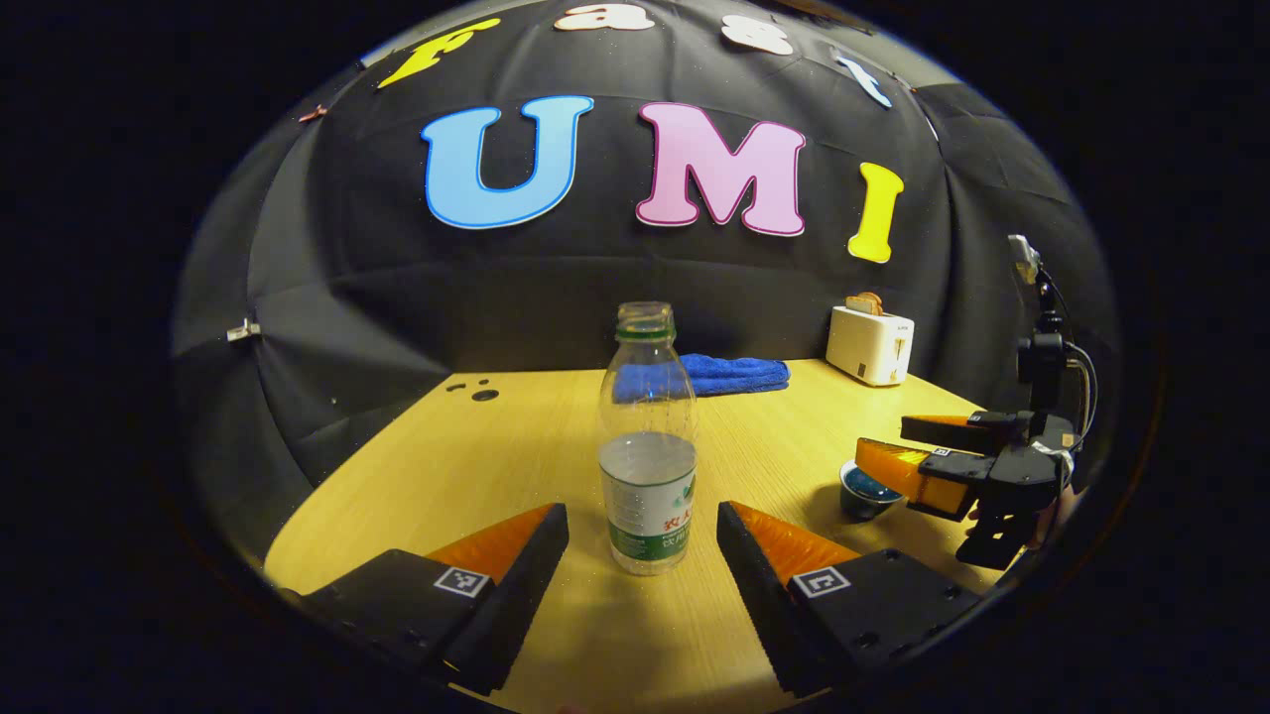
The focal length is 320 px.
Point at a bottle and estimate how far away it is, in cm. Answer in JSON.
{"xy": [646, 390], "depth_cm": 15.4}
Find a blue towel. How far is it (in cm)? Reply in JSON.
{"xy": [716, 375], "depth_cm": 55.1}
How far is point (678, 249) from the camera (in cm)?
53.8
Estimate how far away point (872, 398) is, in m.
0.491
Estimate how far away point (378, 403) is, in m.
0.508
